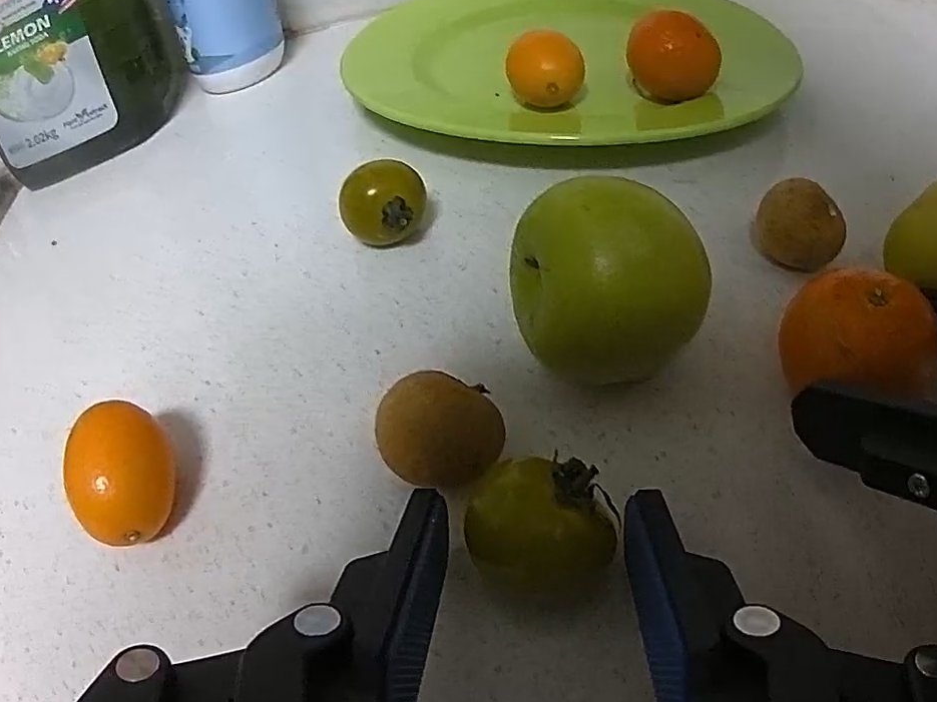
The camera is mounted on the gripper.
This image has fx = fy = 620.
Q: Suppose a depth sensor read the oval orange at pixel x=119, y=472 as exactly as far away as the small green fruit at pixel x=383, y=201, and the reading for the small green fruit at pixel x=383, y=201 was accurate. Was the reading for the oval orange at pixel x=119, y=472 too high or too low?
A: Too high.
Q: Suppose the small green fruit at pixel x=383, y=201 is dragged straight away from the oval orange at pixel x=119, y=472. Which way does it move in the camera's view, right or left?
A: Right.
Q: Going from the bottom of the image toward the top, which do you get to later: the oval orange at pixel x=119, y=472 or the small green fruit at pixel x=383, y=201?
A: The small green fruit.
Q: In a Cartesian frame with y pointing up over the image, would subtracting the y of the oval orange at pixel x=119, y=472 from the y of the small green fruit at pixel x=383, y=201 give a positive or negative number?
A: Positive.
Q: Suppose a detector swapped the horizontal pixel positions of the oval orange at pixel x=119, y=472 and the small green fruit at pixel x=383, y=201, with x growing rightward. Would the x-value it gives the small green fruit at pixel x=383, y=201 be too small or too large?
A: Too small.
